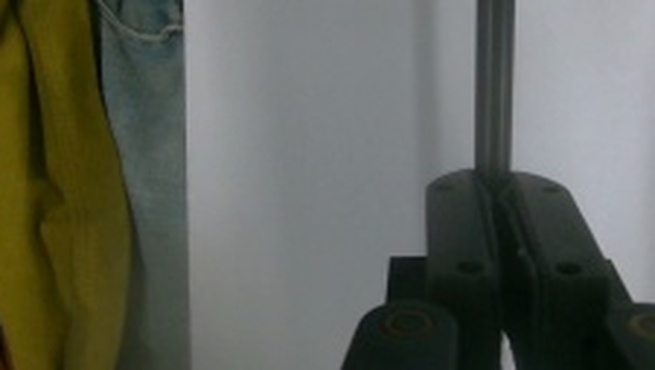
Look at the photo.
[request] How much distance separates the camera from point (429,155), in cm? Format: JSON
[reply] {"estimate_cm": 17.6}
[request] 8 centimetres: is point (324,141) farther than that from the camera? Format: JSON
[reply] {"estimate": true}
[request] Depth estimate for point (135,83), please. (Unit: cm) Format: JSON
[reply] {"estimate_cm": 26.3}
